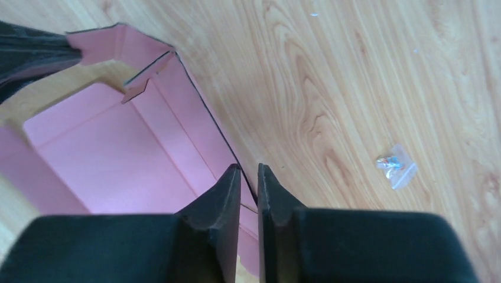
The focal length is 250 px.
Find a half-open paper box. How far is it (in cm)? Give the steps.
Position in the image: (117, 157)
Endpoints: (41, 211), (183, 65)
Apparent size = √((183 - 41)² + (211 - 65)²) = 204 px
True size ≈ 16.5 cm
Distance from the camera = focal length · true size / apparent size = 250 · 16.5 / 204 = 20.2 cm
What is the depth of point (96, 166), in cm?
20.6
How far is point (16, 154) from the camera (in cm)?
19.1
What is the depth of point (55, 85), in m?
0.189
